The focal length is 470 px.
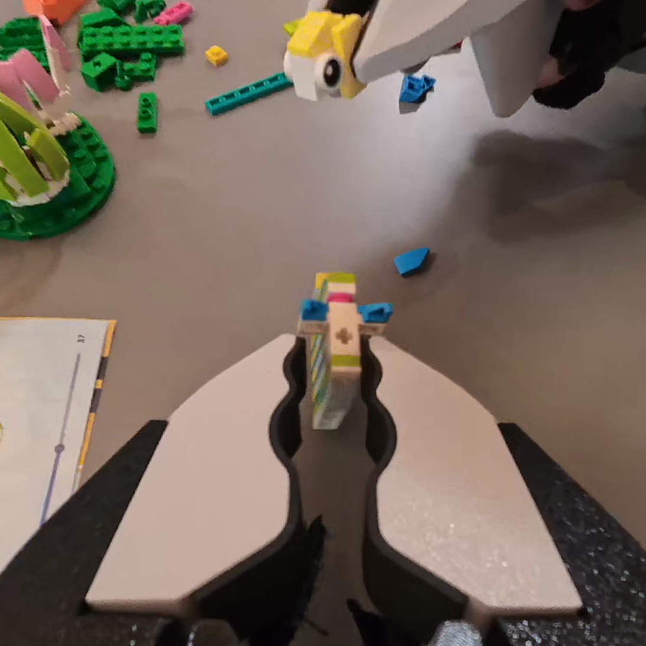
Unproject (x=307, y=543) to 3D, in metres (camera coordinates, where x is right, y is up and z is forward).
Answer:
(-0.004, -0.070, 0.142)

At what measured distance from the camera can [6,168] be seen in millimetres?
174

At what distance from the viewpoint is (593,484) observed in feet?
0.496

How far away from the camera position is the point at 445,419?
9.3 cm

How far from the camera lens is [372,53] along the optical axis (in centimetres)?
12.1

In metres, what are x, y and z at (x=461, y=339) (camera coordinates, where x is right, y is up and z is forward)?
(0.053, -0.008, 0.180)

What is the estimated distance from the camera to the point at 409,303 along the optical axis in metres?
0.188

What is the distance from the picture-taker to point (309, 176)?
0.222 meters

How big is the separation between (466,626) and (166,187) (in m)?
0.208

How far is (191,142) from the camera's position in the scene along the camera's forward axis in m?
0.233

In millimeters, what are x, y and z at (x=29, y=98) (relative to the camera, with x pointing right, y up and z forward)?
(-114, 86, 200)

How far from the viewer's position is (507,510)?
0.238 feet

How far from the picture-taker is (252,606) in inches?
2.58
